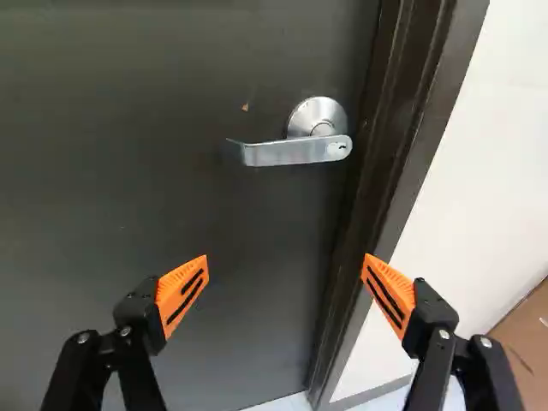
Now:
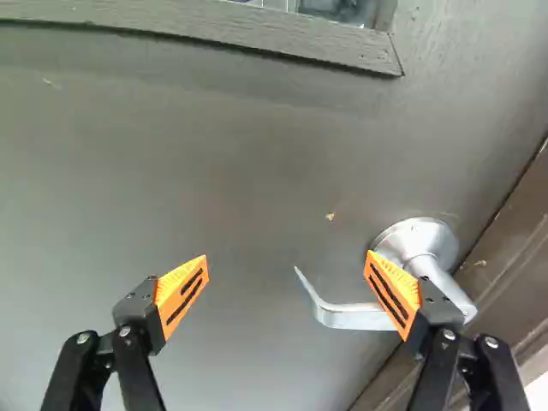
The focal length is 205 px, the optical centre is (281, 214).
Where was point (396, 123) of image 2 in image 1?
[266, 13]
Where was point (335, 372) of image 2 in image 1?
[299, 262]
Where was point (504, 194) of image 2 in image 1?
[366, 63]
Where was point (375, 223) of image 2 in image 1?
[281, 107]
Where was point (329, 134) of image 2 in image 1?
[219, 30]
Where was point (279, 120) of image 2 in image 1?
[177, 23]
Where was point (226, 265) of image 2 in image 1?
[176, 173]
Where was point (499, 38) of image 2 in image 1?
out of view
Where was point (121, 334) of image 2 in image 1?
on the gripper
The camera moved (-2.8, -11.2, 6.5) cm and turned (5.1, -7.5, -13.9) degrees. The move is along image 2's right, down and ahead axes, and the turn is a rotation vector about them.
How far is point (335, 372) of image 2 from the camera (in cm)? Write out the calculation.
Match in image 1: (299, 262)
Lens distortion: small
With the camera's turn undone = (299, 262) rotated by (-5.1, 7.5, 13.9) degrees = (312, 289)
Shift in y = 289 - 372 = -83 px
Pixels from centre = 289 - 214 = 75 px
Depth = (focal length × move down - pixels from centre × move ahead) / shift = (205 × (-11.2) - 75 × 6.5) / (-83) = (-2296 - 487.5) / (-83) = -2783.5 / (-83) = 33.5 cm
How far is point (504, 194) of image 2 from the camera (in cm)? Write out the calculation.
Match in image 1: (366, 63)
Lens distortion: too large to triangulate
Estimated depth ≈ 18.2 cm
